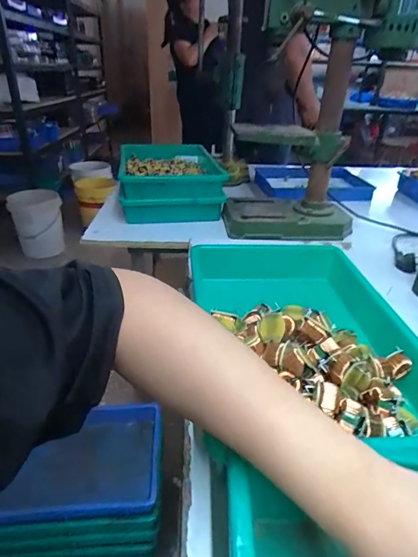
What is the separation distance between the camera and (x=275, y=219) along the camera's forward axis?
825 mm

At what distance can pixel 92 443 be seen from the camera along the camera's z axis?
36.30 inches

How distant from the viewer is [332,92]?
73.3 centimetres

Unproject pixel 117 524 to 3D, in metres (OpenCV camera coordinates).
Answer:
(-0.193, 0.521, 0.776)

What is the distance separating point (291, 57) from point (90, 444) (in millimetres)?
1183

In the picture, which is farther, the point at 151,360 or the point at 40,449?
the point at 40,449

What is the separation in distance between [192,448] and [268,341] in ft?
0.409

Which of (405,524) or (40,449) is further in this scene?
(40,449)

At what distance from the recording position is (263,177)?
1.229m

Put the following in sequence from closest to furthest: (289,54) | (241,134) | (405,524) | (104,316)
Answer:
(405,524) < (104,316) < (241,134) < (289,54)

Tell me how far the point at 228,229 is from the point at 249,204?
0.125 metres

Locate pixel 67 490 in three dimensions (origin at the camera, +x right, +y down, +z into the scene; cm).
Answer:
(-32.0, 47.9, 82.9)

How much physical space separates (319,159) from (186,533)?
2.425 feet

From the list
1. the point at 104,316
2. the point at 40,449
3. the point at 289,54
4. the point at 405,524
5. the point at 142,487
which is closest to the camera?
the point at 405,524

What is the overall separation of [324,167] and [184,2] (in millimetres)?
2105

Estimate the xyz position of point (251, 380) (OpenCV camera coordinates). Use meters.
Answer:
(0.028, 0.066, 0.237)

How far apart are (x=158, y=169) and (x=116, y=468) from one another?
29.11 inches

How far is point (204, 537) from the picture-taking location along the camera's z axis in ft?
0.924

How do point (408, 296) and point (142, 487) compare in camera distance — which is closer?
point (408, 296)

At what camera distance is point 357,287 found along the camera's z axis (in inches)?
21.73

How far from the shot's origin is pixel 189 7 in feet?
7.430

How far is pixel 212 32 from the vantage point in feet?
7.340

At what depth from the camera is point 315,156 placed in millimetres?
802
